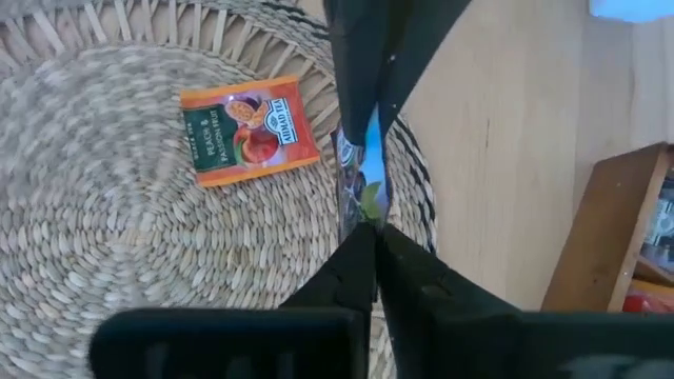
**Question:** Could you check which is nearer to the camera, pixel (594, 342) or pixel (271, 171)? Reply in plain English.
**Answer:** It's pixel (594, 342).

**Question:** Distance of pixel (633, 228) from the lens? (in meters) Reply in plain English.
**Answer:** It's about 0.20 metres away.

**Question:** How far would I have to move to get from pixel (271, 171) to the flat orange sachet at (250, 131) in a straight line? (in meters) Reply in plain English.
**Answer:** My estimate is 0.03 metres.

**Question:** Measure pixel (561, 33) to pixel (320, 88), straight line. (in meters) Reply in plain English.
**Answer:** Approximately 0.22 metres.

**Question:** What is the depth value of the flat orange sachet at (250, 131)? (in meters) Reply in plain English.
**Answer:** Roughly 0.22 metres.

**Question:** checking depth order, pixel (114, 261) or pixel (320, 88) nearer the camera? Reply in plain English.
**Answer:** Pixel (114, 261) is closer.

